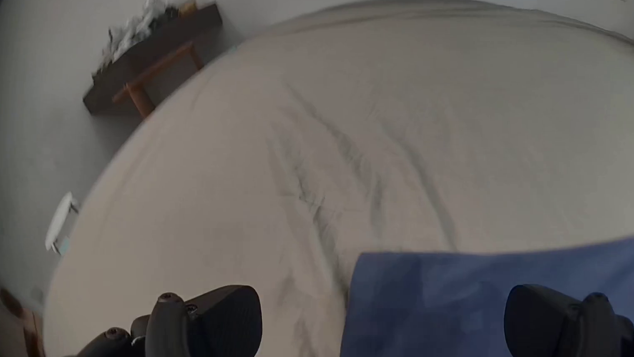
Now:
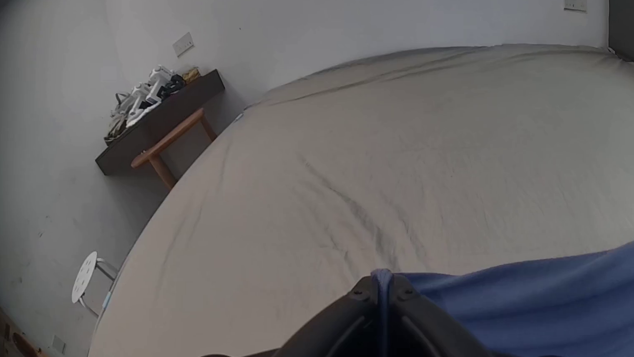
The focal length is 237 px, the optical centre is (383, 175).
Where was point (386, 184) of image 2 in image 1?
[393, 117]
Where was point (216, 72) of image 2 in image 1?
[214, 5]
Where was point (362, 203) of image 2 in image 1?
[356, 139]
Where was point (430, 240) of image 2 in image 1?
[460, 204]
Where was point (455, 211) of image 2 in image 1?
[498, 166]
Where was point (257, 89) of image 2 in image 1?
[255, 25]
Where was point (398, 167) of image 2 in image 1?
[413, 98]
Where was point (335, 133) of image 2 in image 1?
[333, 60]
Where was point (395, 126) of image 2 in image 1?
[410, 57]
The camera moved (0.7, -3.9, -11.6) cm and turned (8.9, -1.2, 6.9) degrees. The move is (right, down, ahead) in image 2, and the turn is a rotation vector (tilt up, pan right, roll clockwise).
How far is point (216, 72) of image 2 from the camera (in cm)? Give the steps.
In image 1: (214, 5)
Lens distortion: too large to triangulate
Depth by eye ~ 105.5 cm
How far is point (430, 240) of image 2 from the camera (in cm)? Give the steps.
In image 1: (460, 204)
Lens distortion: small
With the camera's turn undone = (460, 204) rotated by (-8.9, 1.2, -6.9) degrees = (473, 232)
Shift in x = 473 - 430 = 43 px
Pixels from centre = 473 - 383 = 90 px
Depth = (focal length * move right - pixels from centre * move ahead) / shift = (237 * 0.7 - 90 * (-11.6)) / 43 = (165.9 - (-1044)) / 43 = 1209.9 / 43 = 28.1 cm
